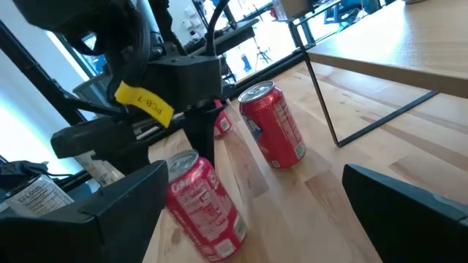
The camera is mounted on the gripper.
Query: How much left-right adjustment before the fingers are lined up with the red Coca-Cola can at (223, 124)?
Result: left 4.7cm
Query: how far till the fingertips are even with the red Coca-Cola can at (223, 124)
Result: approx. 42.6cm
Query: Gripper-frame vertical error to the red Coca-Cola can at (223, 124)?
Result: down 12.1cm
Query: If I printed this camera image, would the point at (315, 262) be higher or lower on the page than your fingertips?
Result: lower
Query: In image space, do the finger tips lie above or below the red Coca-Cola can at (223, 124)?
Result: below
